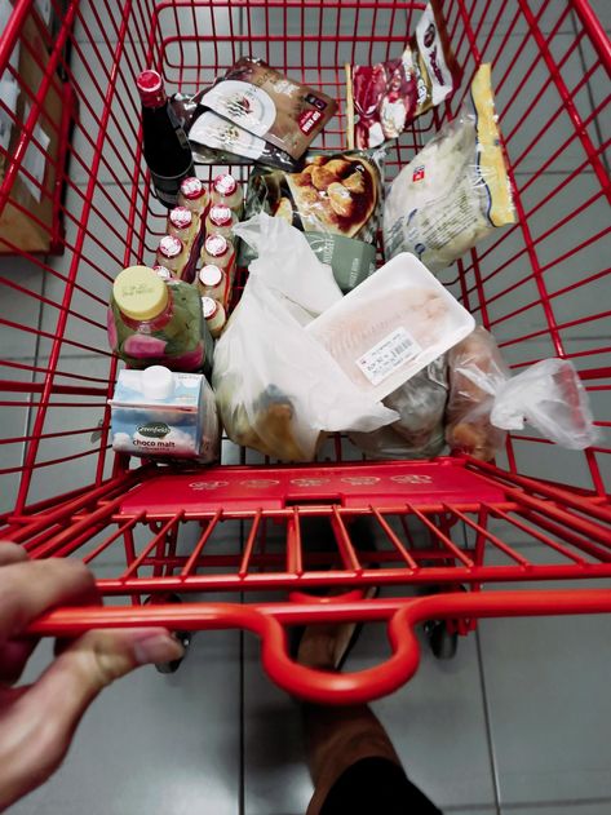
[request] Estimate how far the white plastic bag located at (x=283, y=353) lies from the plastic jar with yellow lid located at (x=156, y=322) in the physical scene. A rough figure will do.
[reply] Roughly 154 mm.
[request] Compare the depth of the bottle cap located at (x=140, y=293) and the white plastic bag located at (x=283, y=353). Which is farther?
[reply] The white plastic bag is deeper.
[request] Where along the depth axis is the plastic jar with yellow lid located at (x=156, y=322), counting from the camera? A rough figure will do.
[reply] Roughly 610 mm.
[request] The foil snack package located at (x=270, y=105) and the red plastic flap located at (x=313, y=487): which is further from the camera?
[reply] The foil snack package is more distant.
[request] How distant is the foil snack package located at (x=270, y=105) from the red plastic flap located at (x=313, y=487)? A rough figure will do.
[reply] Somewhere around 613 mm.
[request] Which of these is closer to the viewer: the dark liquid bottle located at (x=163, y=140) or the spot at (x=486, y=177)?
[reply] The spot at (x=486, y=177).
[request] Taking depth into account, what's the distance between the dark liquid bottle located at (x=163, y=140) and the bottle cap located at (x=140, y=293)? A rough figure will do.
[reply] Close to 378 mm.
